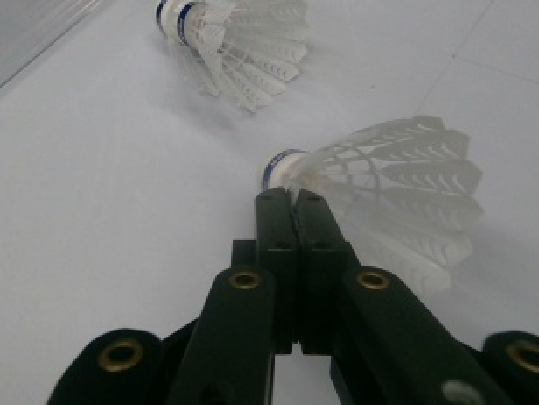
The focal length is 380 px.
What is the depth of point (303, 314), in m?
0.082
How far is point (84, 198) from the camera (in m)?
0.204
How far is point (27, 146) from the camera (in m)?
0.229
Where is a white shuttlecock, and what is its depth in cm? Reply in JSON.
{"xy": [237, 48], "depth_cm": 23.3}
